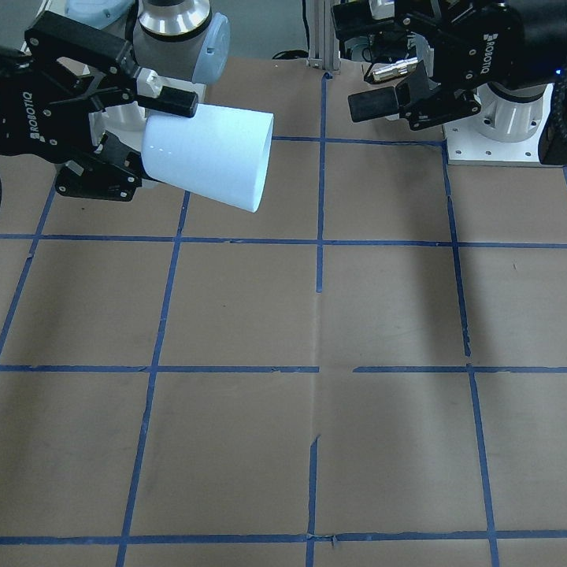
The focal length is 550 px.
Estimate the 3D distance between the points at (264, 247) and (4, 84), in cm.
60.6
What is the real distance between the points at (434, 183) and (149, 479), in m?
0.696
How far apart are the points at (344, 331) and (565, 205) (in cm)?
49.3
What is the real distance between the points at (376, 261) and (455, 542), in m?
0.454
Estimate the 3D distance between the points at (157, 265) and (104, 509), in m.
0.388
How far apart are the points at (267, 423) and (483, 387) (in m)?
0.334
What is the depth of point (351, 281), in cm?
93.7
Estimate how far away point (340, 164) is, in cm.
106.3
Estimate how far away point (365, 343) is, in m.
0.877
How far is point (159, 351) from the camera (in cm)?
85.4
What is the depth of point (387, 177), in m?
1.048
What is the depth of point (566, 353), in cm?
88.2
